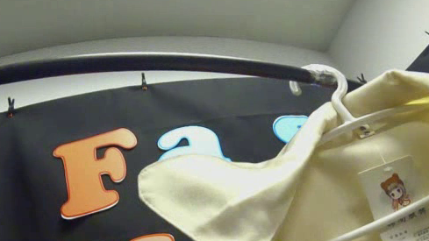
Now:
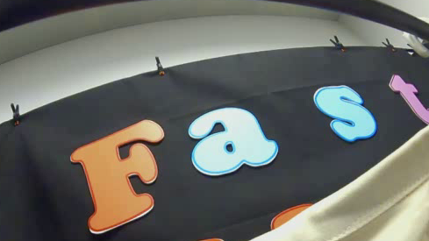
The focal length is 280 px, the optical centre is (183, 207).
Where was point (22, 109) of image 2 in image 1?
[17, 104]
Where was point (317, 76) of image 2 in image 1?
[280, 105]
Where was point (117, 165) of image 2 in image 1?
[92, 163]
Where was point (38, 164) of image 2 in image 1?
[23, 153]
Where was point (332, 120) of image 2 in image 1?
[285, 145]
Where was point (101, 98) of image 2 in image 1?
[88, 104]
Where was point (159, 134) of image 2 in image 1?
[132, 142]
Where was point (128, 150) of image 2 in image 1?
[104, 152]
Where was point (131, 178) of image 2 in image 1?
[102, 176]
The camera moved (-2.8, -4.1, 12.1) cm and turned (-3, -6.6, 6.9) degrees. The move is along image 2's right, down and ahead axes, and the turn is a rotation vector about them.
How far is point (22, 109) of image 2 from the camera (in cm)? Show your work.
Same point in image 1: (17, 104)
Lens distortion: too large to triangulate
Estimated depth ≈ 95.2 cm
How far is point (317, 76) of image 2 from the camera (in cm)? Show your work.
Same point in image 1: (280, 105)
Lens distortion: too large to triangulate
Estimated depth ≈ 79.8 cm
